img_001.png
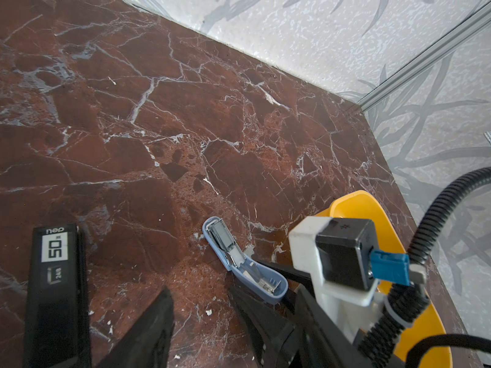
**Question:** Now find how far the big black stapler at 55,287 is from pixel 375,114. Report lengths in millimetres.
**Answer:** Approximately 884 millimetres

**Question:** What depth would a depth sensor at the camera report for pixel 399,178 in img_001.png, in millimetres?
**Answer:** Approximately 684 millimetres

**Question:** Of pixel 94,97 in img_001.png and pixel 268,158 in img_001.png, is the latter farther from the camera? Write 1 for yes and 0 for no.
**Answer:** 1

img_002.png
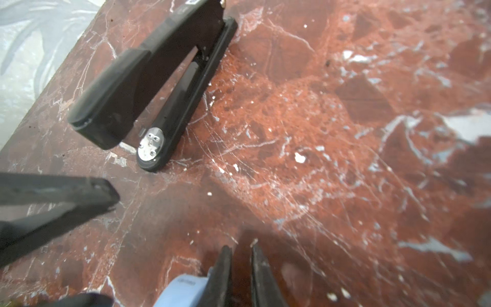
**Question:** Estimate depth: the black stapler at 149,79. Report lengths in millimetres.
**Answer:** Approximately 118 millimetres

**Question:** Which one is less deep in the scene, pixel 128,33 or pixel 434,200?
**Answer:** Pixel 434,200

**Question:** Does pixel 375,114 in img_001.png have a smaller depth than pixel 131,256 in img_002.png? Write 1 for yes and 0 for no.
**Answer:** 0

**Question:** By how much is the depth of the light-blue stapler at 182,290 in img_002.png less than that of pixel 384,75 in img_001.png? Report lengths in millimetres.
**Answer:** 590 millimetres

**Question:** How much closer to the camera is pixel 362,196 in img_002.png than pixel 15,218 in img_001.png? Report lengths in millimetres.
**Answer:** 65 millimetres

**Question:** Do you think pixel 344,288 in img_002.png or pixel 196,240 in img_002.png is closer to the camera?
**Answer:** Pixel 344,288 in img_002.png

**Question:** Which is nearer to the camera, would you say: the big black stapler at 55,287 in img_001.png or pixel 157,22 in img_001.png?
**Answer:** The big black stapler at 55,287 in img_001.png

